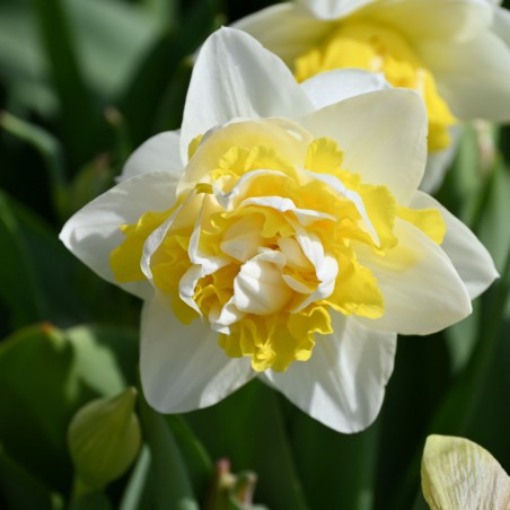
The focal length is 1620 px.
Is the surface at (42, 397) less than 0.2 meters away from where the picture was taken? Write 1 for yes and 0 for no. Answer: 0
How far off is the white daffodil petal at pixel (341, 376) from whoever took this picture? [meters] Answer: It's about 0.350 meters away.
Please estimate how far the surface at (454, 398) lies from the surface at (198, 212). [meters] Answer: I get 0.099 meters.
